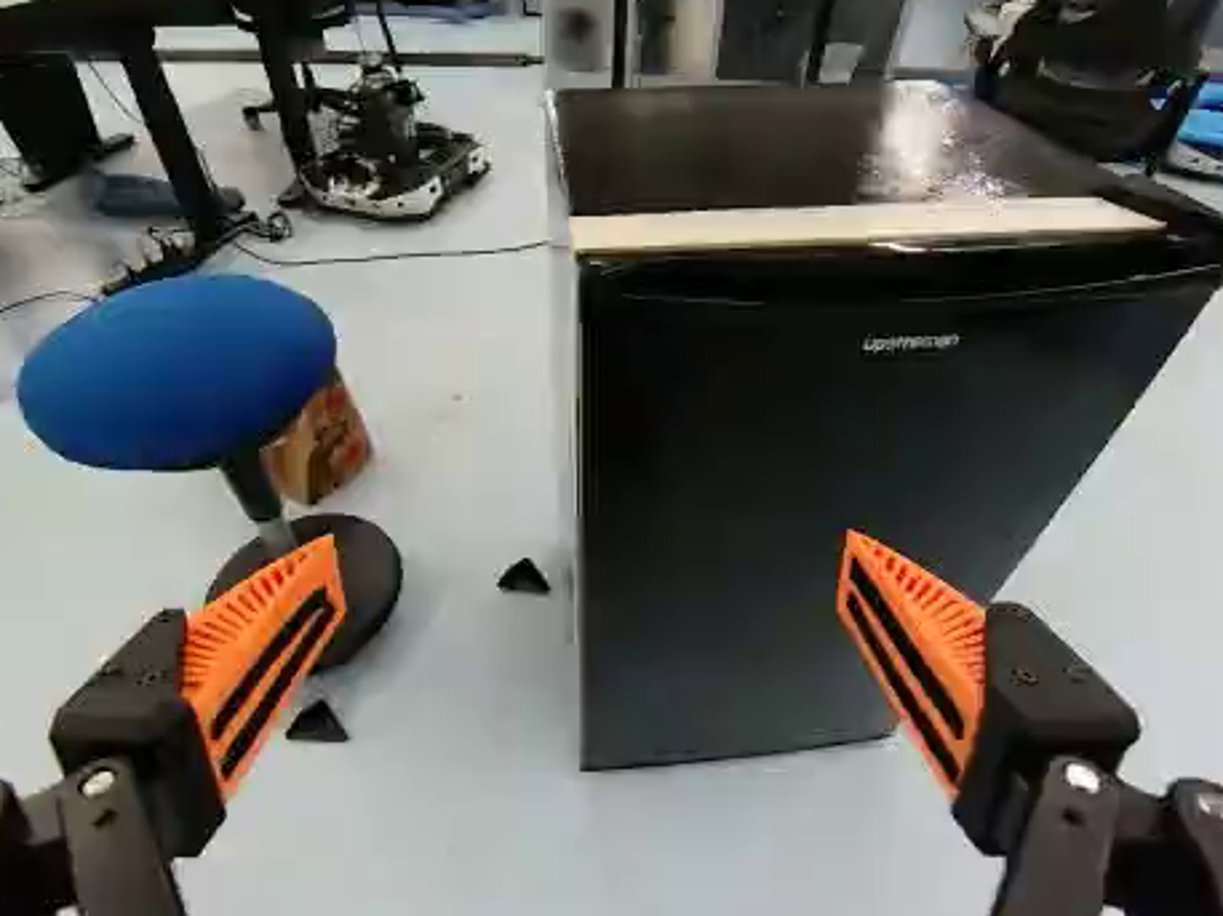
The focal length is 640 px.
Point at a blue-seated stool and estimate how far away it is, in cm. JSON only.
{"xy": [188, 372], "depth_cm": 71.2}
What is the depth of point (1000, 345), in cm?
45.4
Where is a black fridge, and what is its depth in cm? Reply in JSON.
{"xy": [882, 313], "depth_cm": 42.4}
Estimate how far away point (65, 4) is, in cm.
150.2
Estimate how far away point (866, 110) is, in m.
0.631
